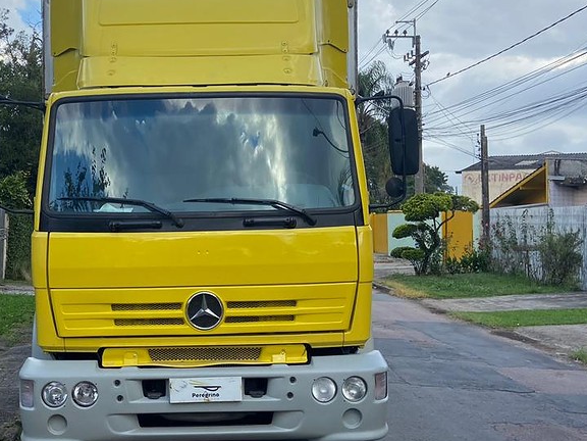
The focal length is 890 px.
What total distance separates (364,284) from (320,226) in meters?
0.43

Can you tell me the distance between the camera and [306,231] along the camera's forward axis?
520 cm

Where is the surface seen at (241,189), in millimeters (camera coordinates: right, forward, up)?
(-317, 5366, 188)

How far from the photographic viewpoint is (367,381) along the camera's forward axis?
17.4 ft

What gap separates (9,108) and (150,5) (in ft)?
67.9

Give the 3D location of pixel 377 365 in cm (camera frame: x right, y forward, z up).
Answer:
(49, 539, -86)

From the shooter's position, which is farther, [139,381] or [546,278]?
[546,278]

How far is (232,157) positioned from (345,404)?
1.61 m

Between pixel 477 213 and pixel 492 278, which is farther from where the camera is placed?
pixel 477 213

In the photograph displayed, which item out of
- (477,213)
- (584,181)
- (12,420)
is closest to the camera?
(12,420)

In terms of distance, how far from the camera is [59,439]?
5115mm

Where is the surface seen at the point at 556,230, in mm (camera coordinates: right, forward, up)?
(5910, 20774, -203)

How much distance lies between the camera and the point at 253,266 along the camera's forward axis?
16.8 feet

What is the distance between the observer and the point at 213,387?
202 inches

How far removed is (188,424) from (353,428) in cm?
97

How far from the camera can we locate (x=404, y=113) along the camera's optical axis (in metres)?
6.08

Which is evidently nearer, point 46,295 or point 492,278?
point 46,295

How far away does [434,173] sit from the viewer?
71783mm

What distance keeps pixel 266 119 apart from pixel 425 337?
8426 millimetres

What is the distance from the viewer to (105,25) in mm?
6037

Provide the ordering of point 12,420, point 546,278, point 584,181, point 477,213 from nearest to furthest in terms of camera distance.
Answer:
point 12,420 < point 546,278 < point 584,181 < point 477,213

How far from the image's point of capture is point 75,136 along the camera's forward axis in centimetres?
549

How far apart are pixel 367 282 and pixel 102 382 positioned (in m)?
1.64
